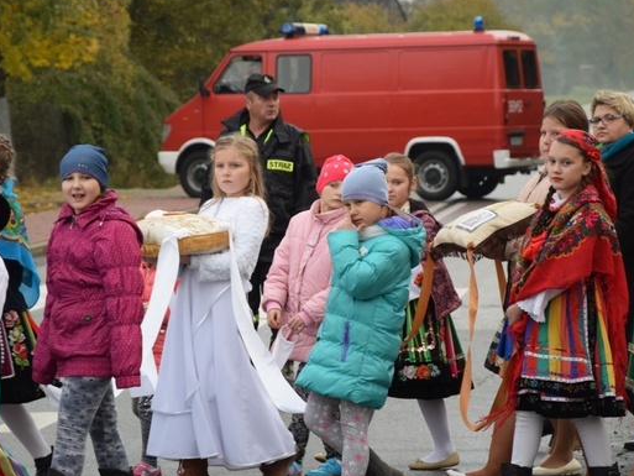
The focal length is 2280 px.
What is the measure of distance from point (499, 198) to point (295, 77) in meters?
4.26

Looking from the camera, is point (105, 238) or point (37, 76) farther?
point (37, 76)

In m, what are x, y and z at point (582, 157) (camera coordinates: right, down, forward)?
(1.10, -0.33, 9.42)

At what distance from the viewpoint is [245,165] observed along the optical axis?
10.4 metres

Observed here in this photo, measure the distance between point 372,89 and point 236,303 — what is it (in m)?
27.3

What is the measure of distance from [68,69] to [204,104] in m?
8.05

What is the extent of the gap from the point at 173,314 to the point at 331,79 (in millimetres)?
27426

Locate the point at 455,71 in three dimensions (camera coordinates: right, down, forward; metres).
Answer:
(2.22, -2.68, 36.63)

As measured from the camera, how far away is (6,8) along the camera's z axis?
3433 cm

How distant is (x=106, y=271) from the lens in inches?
339

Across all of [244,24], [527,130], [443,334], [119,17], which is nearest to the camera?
[443,334]

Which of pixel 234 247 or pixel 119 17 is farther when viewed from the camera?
pixel 119 17

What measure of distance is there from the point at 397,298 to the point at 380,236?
26 cm

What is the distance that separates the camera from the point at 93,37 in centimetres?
3743

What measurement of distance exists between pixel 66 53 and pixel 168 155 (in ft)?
11.7

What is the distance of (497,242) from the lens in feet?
32.1

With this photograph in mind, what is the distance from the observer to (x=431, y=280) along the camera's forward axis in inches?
410

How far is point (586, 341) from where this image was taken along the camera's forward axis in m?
9.30

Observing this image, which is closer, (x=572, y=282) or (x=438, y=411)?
(x=572, y=282)

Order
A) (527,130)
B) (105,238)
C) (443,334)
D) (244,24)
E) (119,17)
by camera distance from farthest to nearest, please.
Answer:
(244,24), (119,17), (527,130), (443,334), (105,238)

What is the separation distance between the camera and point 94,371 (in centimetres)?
865

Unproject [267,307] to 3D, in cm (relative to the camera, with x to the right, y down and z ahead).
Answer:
(-22, 31, 1032)

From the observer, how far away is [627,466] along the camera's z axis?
11.1m
